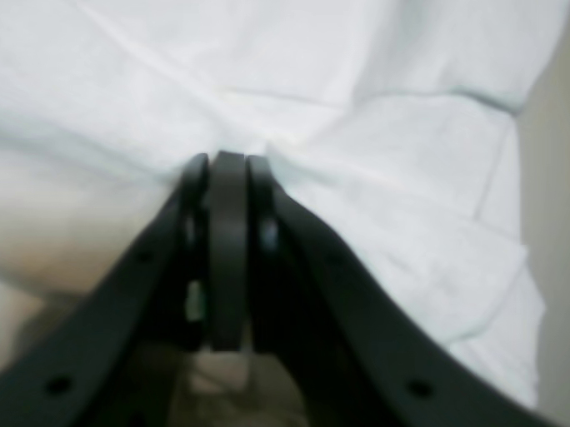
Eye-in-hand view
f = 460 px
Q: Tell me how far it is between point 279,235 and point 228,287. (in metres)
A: 0.015 metres.
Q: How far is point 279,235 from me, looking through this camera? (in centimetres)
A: 9.4 centimetres.
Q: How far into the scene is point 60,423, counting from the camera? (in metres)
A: 0.049 metres.
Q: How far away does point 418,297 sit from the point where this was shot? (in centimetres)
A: 12.5 centimetres.
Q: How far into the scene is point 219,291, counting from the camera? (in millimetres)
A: 92 millimetres.
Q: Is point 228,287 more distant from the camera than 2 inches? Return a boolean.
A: True
